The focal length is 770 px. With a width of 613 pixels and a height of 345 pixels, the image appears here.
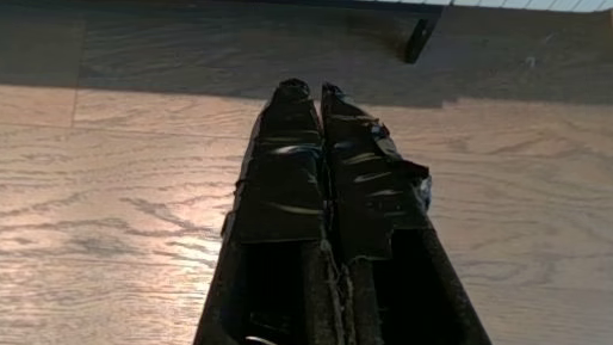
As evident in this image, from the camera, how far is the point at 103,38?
30.41 inches

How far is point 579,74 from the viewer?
80.7 centimetres

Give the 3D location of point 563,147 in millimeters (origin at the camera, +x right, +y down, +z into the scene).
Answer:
(251, -25, 777)

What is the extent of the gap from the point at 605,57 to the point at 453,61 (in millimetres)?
159

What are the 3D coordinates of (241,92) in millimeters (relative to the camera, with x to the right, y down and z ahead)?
(-67, -81, 767)

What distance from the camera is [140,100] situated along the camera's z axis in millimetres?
753

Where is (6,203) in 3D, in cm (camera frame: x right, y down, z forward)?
(-28.4, 2.9, 70.4)

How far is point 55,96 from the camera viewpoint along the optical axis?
745 mm

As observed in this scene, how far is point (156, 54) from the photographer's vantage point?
30.42 inches

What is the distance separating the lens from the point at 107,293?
2.254 ft

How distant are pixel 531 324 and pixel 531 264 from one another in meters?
0.056

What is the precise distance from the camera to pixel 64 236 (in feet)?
2.294

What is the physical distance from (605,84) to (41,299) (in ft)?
1.952

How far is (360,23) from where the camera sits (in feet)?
2.640

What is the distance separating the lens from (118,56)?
76.7 centimetres
